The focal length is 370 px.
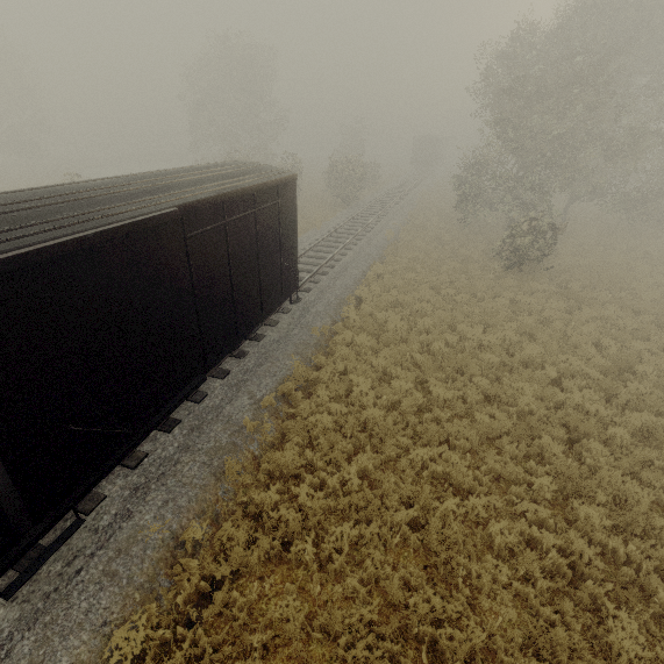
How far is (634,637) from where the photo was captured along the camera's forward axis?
571 centimetres

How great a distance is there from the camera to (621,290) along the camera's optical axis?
58.1ft

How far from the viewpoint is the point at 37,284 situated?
14.6 feet

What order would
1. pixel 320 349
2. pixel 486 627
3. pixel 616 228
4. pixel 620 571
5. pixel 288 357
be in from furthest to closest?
pixel 616 228 → pixel 320 349 → pixel 288 357 → pixel 620 571 → pixel 486 627

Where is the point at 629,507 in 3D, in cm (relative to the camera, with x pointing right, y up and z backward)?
(570, -335, -727)

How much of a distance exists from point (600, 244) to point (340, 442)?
2464cm

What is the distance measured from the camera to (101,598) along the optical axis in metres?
5.60

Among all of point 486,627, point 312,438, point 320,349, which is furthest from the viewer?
point 320,349

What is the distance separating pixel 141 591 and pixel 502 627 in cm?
559

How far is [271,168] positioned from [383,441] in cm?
814

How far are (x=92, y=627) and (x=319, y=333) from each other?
28.5 ft

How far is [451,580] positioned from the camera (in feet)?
20.8

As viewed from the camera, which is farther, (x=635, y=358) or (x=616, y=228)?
(x=616, y=228)

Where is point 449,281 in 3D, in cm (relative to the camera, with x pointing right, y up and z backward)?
(569, 245, -1803)

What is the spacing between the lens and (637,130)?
66.8ft

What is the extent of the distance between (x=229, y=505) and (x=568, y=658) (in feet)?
19.3

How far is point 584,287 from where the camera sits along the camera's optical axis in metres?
17.7

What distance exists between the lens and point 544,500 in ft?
24.9

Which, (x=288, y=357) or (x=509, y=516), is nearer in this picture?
(x=509, y=516)

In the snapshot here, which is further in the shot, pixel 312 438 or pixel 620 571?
pixel 312 438

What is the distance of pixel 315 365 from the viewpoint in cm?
1147

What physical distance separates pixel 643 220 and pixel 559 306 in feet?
56.5
